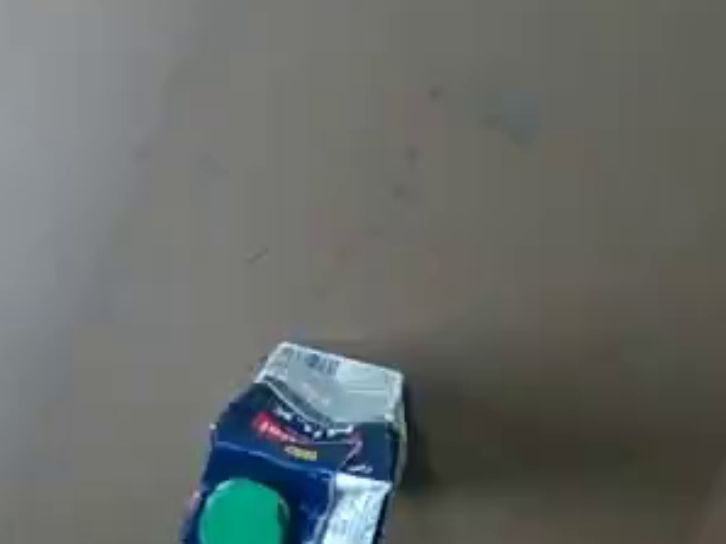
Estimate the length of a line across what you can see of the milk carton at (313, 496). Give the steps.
Physical span: about 6.9 cm
Edge pixels: (205, 465), (385, 517)
Apparent span = sqrt((385 - 205)^2 + (517 - 465)^2) = 187 px
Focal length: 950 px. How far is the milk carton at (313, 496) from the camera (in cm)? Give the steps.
Depth = focal length * physical span / apparent span = 950 * 6.9 / 187 = 35.1 cm
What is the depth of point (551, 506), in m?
0.529
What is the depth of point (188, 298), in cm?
52.8
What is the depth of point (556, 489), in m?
0.527
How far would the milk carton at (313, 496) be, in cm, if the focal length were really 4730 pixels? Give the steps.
Depth = focal length * physical span / apparent span = 4730 * 6.9 / 187 = 174.5 cm
